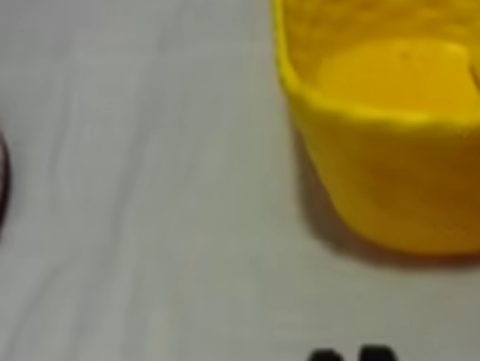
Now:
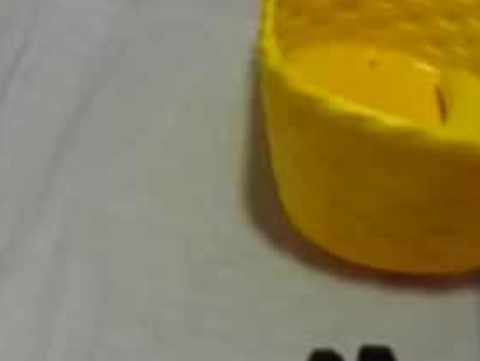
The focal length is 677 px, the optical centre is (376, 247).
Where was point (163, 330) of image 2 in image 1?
[244, 354]
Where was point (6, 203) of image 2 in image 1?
[76, 265]
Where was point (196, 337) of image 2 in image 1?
[276, 354]
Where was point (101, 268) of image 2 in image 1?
[176, 307]
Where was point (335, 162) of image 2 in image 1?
[370, 163]
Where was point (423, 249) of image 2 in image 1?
[477, 227]
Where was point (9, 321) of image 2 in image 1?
out of view
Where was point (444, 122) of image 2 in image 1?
out of view
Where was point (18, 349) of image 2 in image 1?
out of view
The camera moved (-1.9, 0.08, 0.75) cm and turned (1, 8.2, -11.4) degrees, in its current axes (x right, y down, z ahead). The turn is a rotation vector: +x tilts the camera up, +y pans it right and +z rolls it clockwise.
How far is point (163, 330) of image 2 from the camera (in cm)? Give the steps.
Same point in image 1: (244, 354)
Lens distortion: too large to triangulate
Depth ≈ 28.4 cm
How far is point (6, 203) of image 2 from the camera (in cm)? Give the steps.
Same point in image 1: (76, 265)
Lens distortion: too large to triangulate
Depth ≈ 30.4 cm
